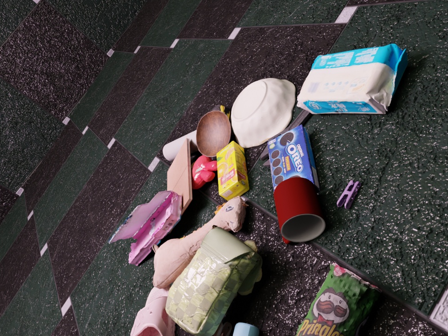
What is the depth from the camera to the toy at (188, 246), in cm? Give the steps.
Edge pixels: (152, 279), (246, 204)
Physical size across the line of sight ≈ 25.6 cm
Size in the image = √((246 − 152)² + (279 − 204)²) = 120 px
Focal length ≈ 430 px
Distance = focal length × physical size ÷ size in the image = 430 × 25.6 ÷ 120 = 91.7 cm
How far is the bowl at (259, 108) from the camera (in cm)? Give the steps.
Edge pixels: (261, 79), (261, 144)
Physical size across the line of sight ≈ 15.3 cm
Size in the image = 144 − 79 = 65 px
Distance = focal length × physical size ÷ size in the image = 430 × 15.3 ÷ 65 = 101.2 cm
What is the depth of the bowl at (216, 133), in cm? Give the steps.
Edge pixels: (214, 110), (213, 157)
Physical size across the line of sight ≈ 11.4 cm
Size in the image = √((214 − 213)² + (157 − 110)²) = 47 px
Distance = focal length × physical size ÷ size in the image = 430 × 11.4 ÷ 47 = 104.3 cm
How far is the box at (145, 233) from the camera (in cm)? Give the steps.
Edge pixels: (182, 199), (128, 257)
Physical size across the line of sight ≈ 19.1 cm
Size in the image = √((182 − 128)² + (257 − 199)²) = 79 px
Distance = focal length × physical size ÷ size in the image = 430 × 19.1 ÷ 79 = 104.0 cm
